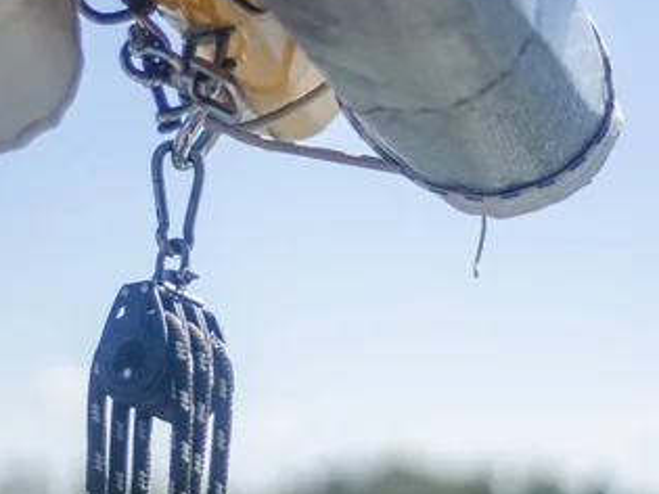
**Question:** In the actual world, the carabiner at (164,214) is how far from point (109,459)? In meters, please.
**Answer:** 0.161 m.

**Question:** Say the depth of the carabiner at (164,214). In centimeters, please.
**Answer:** 143.2 cm.

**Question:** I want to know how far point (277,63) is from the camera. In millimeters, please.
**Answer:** 1334 mm.

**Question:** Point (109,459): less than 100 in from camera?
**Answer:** Yep.

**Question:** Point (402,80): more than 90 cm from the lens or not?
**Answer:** Yep.

